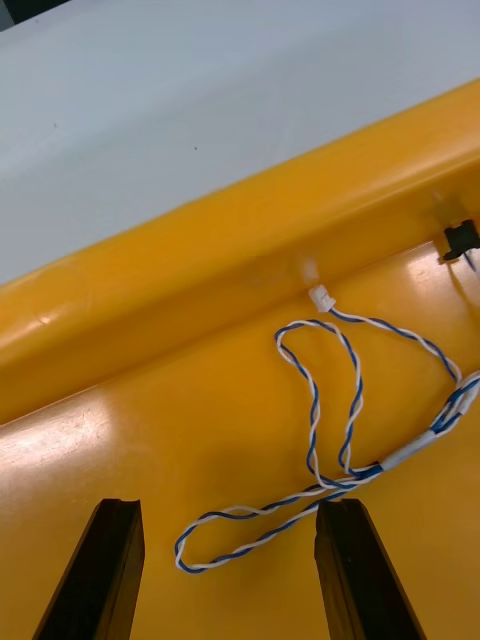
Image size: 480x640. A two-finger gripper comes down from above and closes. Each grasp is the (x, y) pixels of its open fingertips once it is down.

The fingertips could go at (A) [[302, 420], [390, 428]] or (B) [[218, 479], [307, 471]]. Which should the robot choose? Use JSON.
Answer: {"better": "A", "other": "misses"}

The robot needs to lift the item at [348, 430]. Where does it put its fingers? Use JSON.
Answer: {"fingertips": [[284, 423], [408, 436]]}

